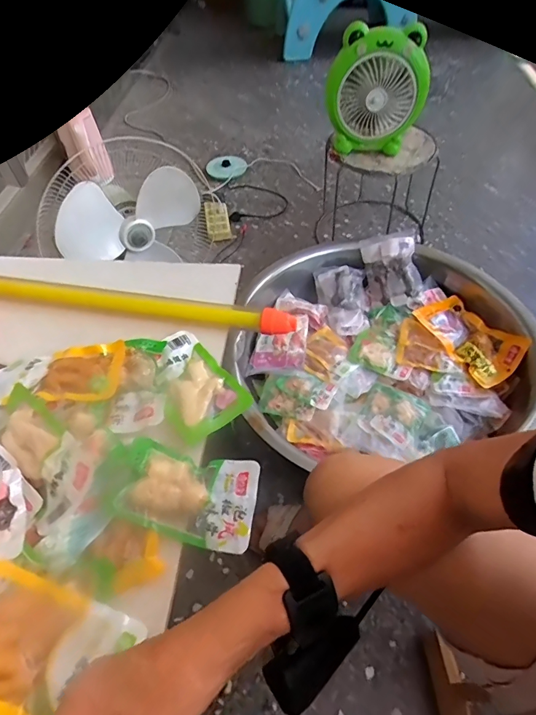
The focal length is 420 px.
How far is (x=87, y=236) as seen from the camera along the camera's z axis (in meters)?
0.958

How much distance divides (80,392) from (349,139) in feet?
3.186

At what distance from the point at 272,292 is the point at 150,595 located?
2.830 ft

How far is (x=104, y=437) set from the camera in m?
0.408

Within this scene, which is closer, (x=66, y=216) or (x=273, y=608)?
(x=273, y=608)

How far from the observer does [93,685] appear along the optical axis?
0.808ft

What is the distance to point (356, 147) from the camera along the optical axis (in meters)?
1.098

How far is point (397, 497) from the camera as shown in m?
0.312

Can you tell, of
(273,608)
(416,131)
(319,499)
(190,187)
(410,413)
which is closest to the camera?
(273,608)

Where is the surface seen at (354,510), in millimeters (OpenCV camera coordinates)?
(63, 110, 305)

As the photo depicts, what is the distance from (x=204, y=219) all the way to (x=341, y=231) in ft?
1.470

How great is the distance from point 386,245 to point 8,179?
1.172m

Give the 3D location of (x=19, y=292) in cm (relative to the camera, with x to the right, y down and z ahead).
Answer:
(-33.0, -8.6, 56.2)

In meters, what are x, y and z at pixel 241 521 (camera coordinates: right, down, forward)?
(-0.023, 0.144, 0.371)

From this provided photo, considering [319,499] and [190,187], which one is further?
[190,187]

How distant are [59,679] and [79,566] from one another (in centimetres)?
7.4

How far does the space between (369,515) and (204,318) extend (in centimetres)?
31.5

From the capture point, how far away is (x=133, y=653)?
25.2 centimetres

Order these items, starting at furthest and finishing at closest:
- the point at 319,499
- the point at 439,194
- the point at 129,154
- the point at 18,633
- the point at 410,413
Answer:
the point at 129,154 → the point at 439,194 → the point at 410,413 → the point at 319,499 → the point at 18,633

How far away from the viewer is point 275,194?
1.538m

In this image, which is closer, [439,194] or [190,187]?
[190,187]

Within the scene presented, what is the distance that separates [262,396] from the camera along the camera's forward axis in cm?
93.6

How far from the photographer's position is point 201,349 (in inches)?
19.75
